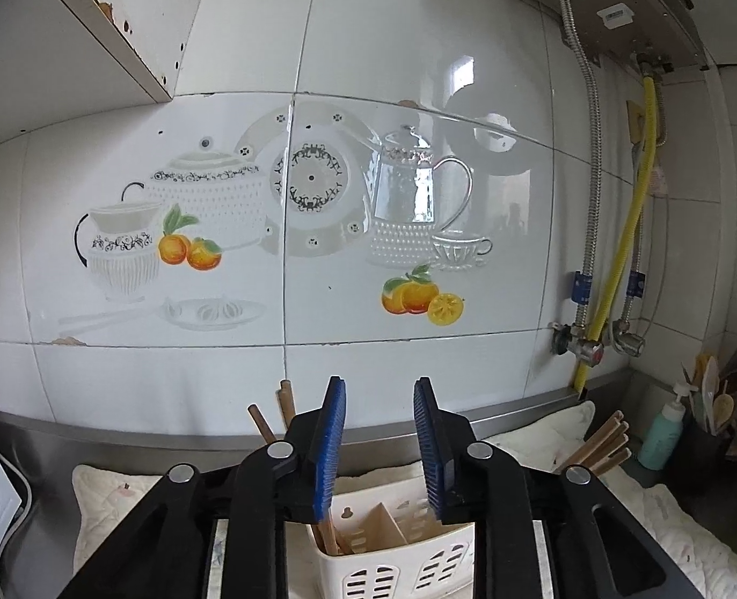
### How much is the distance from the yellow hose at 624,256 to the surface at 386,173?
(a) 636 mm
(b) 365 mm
(b) 365 mm

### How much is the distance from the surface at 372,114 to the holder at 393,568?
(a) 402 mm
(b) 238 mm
(a) 402 mm

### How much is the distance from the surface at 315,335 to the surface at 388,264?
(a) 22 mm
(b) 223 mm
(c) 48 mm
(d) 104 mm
(d) 104 mm

